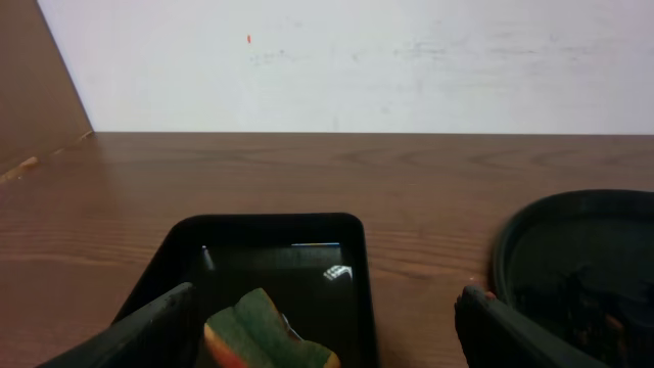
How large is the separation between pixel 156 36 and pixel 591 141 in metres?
0.73

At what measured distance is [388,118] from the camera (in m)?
0.58

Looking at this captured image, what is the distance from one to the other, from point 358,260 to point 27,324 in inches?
11.61

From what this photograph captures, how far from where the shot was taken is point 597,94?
1.765 ft

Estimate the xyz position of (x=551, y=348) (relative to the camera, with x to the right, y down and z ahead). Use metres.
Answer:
(0.041, 0.030, 0.061)

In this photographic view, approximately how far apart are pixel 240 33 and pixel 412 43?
0.27 meters

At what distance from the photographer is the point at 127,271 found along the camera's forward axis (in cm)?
33.1

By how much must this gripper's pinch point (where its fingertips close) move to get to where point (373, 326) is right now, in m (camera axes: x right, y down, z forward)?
(0.032, 0.067, 0.140)

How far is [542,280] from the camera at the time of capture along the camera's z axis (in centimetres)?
29.8

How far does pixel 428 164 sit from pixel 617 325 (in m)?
0.29

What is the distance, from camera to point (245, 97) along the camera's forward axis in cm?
57.3

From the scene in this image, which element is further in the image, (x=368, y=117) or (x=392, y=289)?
(x=368, y=117)

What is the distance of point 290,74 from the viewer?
0.54m

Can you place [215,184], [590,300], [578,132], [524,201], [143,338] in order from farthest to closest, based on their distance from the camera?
[578,132] → [215,184] → [524,201] → [590,300] → [143,338]

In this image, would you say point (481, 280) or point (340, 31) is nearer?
point (481, 280)

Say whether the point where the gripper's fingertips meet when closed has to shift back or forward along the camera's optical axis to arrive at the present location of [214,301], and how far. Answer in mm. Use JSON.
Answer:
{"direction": "forward", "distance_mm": 201}

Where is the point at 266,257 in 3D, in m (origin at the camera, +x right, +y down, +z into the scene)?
(-0.064, 0.074, 0.340)

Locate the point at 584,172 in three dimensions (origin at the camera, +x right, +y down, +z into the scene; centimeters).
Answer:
(36.1, -1.7, 46.5)

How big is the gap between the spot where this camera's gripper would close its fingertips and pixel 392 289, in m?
0.22

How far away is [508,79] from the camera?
0.53 metres

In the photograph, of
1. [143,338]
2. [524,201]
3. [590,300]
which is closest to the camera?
[143,338]

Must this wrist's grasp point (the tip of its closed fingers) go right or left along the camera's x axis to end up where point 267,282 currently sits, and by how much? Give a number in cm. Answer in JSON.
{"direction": "left", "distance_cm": 5.7}

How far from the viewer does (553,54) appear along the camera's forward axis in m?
0.51

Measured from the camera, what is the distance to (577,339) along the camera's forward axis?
24.9 cm

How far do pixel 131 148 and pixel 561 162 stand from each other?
703mm

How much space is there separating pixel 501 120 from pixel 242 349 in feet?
1.78
